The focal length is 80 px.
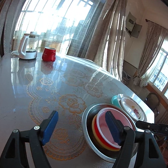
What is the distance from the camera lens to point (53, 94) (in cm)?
24.8

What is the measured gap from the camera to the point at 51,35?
79.1 cm

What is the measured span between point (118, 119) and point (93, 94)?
172mm

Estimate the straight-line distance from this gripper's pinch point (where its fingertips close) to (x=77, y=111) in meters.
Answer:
0.110

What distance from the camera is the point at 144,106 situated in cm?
49.3

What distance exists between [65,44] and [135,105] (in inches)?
40.87

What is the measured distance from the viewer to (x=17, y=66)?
0.294 meters

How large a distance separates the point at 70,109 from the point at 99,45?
3.569ft

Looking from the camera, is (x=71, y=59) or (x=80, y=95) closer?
(x=80, y=95)

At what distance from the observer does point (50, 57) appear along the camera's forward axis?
0.448 metres

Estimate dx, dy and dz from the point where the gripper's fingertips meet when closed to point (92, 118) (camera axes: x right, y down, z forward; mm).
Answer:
(25, 36, 48)

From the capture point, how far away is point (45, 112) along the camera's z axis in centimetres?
18.0

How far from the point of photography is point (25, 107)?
0.161 m

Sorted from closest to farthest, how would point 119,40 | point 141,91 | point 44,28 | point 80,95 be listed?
point 80,95 < point 44,28 < point 119,40 < point 141,91

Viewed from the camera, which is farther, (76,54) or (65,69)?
(76,54)

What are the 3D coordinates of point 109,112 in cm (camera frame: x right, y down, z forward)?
(3.6, 4.0, 10.3)

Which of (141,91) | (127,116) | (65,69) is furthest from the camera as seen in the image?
(141,91)

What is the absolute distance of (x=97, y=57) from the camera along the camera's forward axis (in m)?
1.140

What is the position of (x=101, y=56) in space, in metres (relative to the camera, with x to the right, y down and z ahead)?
(0.250, -0.397, 1.086)

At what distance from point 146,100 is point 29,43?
246.4 cm

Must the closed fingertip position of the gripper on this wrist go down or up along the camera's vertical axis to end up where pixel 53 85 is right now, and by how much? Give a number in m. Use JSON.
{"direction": "up", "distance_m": 0.041}

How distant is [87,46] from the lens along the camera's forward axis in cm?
107.8

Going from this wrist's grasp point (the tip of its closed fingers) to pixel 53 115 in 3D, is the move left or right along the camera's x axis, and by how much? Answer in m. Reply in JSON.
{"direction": "left", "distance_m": 0.036}

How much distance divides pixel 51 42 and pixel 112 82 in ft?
2.814

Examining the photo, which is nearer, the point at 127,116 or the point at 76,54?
the point at 127,116

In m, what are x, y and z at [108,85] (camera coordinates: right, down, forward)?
(0.164, 0.008, 0.509)

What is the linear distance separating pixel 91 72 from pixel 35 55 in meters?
0.416
